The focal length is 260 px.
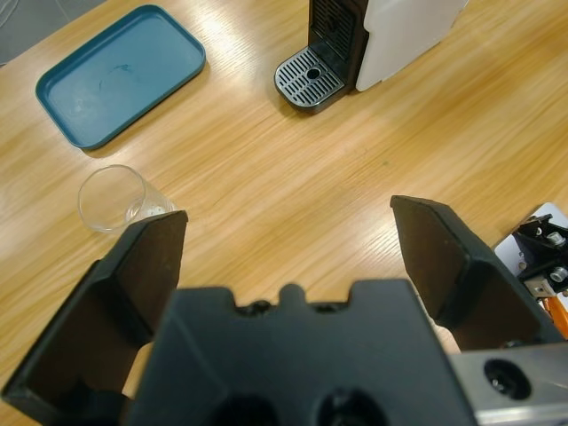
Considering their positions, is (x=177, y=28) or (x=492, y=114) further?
(x=177, y=28)

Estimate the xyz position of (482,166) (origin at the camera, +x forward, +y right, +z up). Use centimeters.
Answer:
(35.7, 26.2, 8.7)

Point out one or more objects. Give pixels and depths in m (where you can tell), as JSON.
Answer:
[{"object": "clear empty drinking glass", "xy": [114, 197]}, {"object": "teal plastic tray", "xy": [121, 73], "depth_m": 0.401}, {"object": "wooden worktop", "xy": [293, 186], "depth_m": 0.358}]

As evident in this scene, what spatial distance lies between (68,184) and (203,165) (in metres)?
0.191

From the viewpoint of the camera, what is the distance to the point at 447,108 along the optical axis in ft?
1.239

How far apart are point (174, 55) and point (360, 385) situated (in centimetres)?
50.5

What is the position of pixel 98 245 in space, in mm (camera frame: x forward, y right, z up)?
(346, -251, -20)

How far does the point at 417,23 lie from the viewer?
0.317 metres

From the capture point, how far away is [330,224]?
34.6 cm

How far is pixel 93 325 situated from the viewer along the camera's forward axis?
6.9 centimetres

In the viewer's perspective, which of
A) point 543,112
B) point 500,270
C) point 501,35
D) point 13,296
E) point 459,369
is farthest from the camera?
point 501,35

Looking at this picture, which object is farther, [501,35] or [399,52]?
[501,35]

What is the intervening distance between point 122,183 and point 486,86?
52.7 centimetres

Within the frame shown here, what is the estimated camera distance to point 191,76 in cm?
39.0

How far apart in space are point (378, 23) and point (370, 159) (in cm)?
15.0

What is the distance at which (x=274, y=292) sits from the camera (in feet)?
1.079

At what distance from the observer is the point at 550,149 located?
0.360 meters

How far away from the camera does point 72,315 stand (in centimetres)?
6.3
